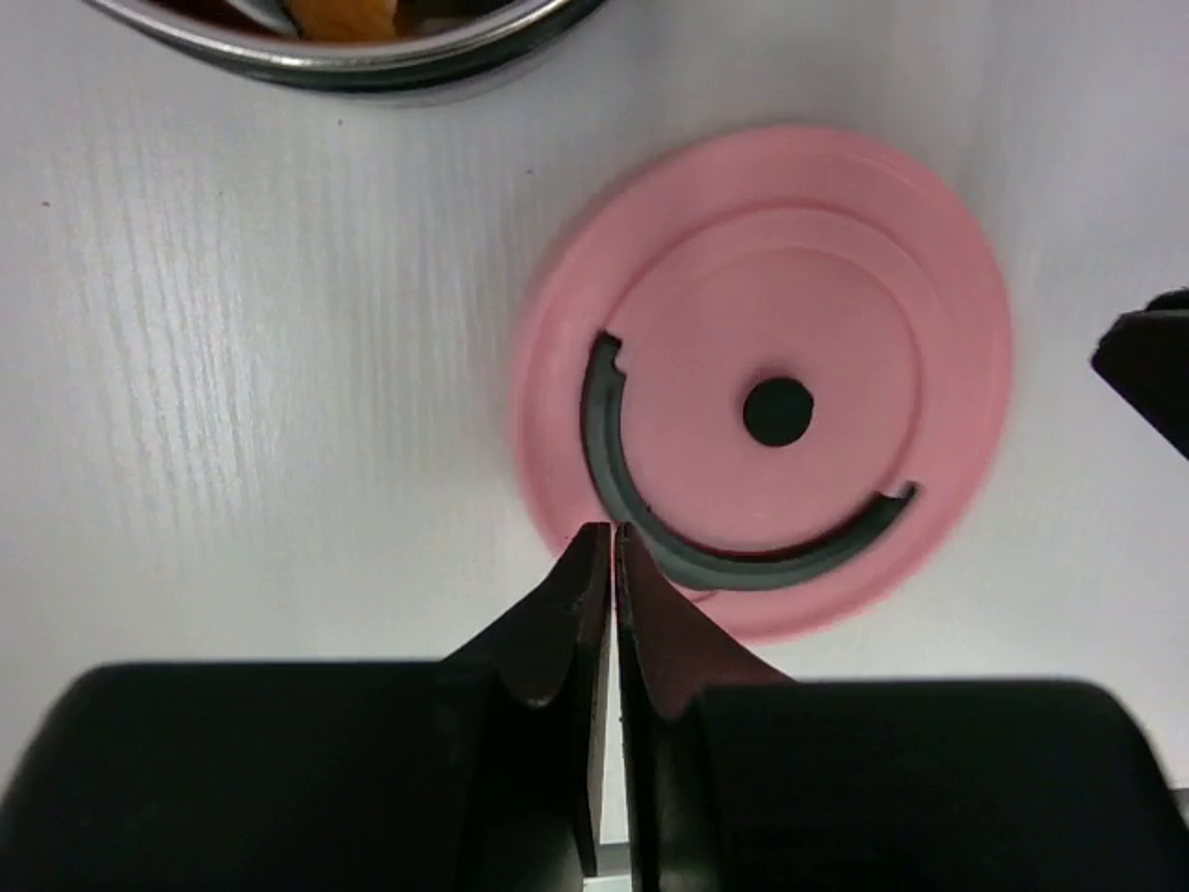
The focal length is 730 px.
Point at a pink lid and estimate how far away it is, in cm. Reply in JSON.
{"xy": [766, 344], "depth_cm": 15.7}
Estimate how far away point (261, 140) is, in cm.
15.2
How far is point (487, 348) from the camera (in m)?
0.174
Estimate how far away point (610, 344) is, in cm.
15.3
